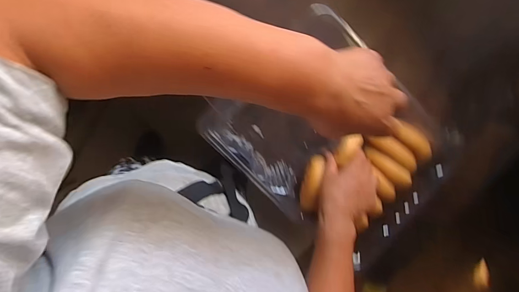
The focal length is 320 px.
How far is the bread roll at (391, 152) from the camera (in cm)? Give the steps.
Opposite edges: (369, 137), (417, 168)
Physical size ≈ 11.1 cm
Size in the image = √((417 - 369)² + (168 - 137)²) = 57 px
Depth = focal length × physical size / size in the image = 320 × 11.1 / 57 = 62.3 cm
